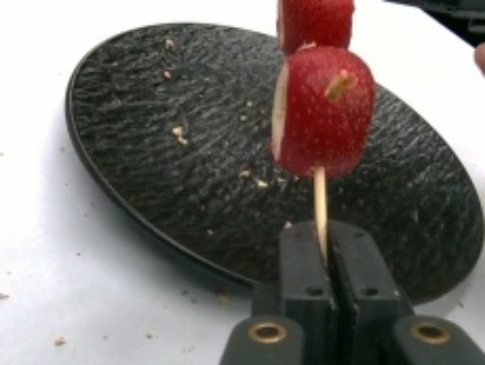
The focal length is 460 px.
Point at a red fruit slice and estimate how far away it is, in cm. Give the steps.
Pixel: (325, 91)
Endpoints: (323, 47), (323, 165)
Size in the image = 165 − 47 = 118 px
Actual size ≈ 2.6 cm
Depth = focal length × actual size / size in the image = 460 × 2.6 / 118 = 10.1 cm
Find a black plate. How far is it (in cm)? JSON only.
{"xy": [176, 74], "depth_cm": 24.2}
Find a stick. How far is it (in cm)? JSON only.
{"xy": [321, 216], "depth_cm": 11.3}
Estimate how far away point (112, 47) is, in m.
0.223
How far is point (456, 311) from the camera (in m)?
0.210
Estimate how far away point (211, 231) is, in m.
0.170
